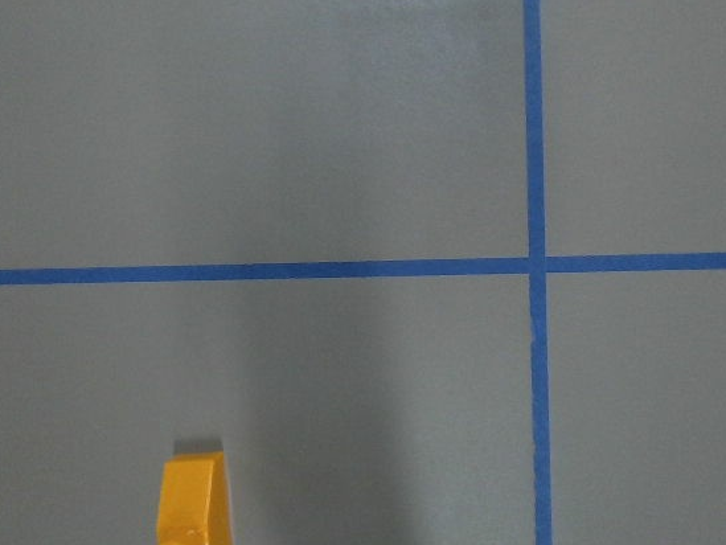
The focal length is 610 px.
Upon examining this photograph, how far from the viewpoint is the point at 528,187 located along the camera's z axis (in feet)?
1.220

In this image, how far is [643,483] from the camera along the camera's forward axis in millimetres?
365

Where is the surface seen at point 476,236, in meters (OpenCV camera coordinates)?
(0.070, -0.022, 0.375)

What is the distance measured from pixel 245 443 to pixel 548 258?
0.222 meters

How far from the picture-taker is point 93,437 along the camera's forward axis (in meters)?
0.398

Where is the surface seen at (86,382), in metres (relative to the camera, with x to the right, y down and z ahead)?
(-0.179, 0.071, 0.399)

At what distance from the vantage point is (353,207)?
38.2 cm

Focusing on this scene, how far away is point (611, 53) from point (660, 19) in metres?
0.035

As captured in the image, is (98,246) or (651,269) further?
(98,246)

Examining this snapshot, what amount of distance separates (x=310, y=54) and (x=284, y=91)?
0.028 m

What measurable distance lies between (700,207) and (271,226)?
0.855 ft

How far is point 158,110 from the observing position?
394 millimetres

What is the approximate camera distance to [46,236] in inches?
15.80

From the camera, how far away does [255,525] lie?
1.275ft

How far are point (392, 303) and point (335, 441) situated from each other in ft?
0.306

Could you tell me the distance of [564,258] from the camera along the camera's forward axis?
14.55 inches

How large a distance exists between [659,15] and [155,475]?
16.67 inches

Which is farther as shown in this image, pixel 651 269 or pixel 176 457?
pixel 176 457

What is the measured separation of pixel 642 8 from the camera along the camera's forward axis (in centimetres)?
36.5

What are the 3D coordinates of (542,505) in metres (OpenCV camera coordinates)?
(0.109, 0.142, 0.371)

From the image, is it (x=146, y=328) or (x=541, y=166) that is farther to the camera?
(x=146, y=328)
